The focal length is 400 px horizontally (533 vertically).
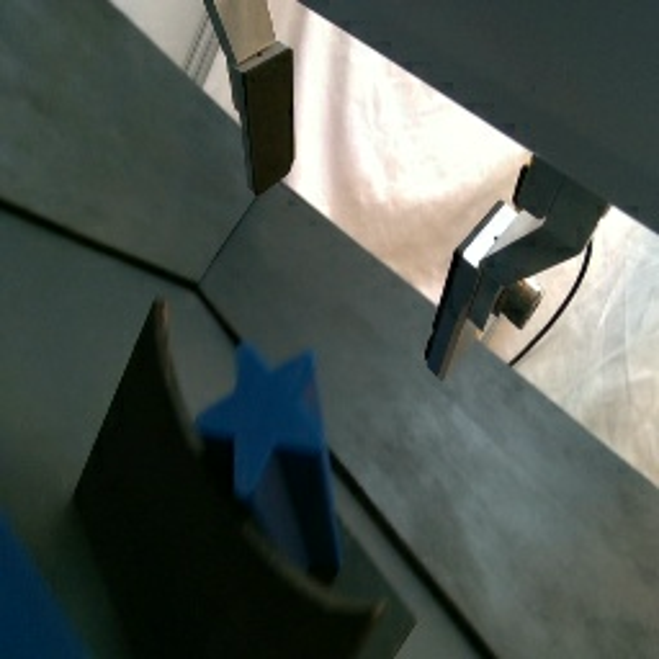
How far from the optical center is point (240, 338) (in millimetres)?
441

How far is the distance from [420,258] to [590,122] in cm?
55.4

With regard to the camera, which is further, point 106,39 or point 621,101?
point 106,39

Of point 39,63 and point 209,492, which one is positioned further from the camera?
point 39,63

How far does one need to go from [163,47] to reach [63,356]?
2.715ft

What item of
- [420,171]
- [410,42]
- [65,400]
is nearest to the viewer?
[410,42]

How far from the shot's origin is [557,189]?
0.09 m

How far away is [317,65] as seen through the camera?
30.68 inches

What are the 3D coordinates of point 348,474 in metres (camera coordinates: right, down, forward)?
(0.024, 0.093, 0.352)

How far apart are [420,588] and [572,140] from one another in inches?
11.39

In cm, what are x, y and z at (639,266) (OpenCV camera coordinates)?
(33.9, -5.3, 42.5)

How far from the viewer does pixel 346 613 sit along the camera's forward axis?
4.07 inches

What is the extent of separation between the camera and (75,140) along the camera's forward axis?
37.6cm

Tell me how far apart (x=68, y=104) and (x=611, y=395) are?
22.12 inches

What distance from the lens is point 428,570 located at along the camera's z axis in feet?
1.01

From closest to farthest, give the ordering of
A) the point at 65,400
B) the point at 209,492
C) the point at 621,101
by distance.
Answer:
the point at 621,101 < the point at 209,492 < the point at 65,400

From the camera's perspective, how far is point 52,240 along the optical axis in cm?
34.5

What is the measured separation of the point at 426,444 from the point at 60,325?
297 millimetres

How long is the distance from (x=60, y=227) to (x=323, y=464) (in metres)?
0.34

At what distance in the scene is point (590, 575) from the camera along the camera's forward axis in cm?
30.6

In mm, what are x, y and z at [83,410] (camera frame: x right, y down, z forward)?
(-127, 31, 213)

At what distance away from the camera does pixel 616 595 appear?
0.30 meters

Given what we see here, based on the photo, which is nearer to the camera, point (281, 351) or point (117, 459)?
point (117, 459)
